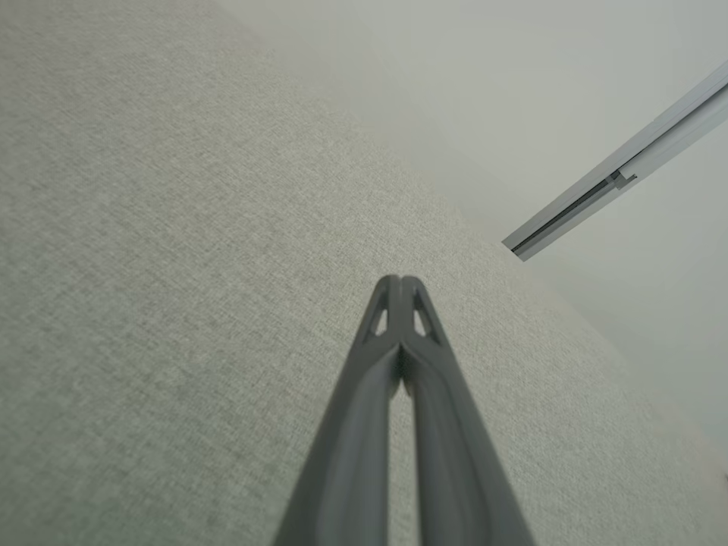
Tell me which of the surface at 533,168 and the surface at 349,244 sits nearer to the lens.
The surface at 349,244

Is the surface at 721,223 more distant from the camera than 90 centimeters? Return a boolean.
False

Distance of the surface at 604,95 from the lens? Round it.
Around 54 centimeters

Between the surface at 193,420 and the surface at 305,383, what's closest to the camera?
The surface at 193,420

How far is the surface at 349,244 located from the surface at 533,168? Round it.
Around 53 centimeters

need distance the surface at 604,95 to the surface at 305,383
Round it.
Around 64 centimeters

What depth would a depth sensor at the camera report for the surface at 699,181? Round it.
Around 56 centimeters

The surface at 699,181 and the surface at 193,420: distance? Round it.
Around 79 centimeters

